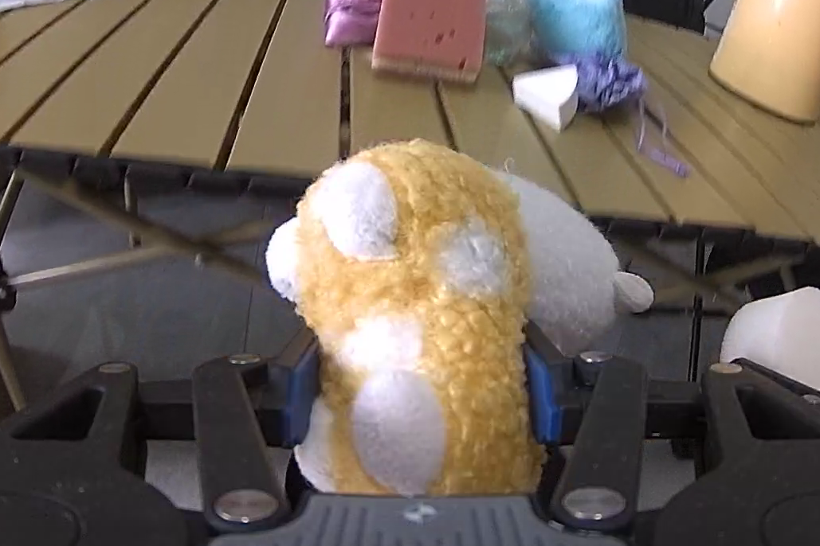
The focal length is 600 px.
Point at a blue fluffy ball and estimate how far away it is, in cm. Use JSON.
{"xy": [574, 13], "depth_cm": 41.5}
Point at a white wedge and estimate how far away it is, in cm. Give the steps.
Position in the image: (547, 96)
Endpoints: (514, 103), (579, 97)
Apparent size = sqrt((579 - 514)^2 + (103 - 97)^2) = 65 px
Physical size: about 4.5 cm
Distance = focal length * physical size / apparent size = 600 * 4.5 / 65 = 41.5 cm
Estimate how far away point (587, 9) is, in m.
0.41
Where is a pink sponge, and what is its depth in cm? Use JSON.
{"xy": [431, 13], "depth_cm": 39.0}
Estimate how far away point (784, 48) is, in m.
0.52
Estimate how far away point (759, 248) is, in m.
0.32
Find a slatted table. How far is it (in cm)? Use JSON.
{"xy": [186, 84], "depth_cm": 33.8}
